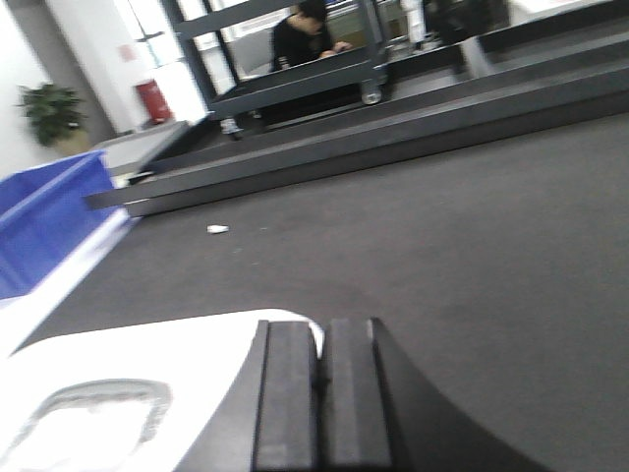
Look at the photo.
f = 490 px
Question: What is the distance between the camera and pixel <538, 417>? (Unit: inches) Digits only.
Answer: 16.1

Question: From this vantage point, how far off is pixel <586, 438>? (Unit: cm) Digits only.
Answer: 38.0

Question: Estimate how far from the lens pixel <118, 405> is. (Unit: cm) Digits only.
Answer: 36.7

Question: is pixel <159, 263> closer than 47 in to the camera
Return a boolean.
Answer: true

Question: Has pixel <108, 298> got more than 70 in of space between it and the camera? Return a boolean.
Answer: false

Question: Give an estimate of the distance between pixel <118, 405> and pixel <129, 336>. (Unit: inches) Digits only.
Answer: 3.8

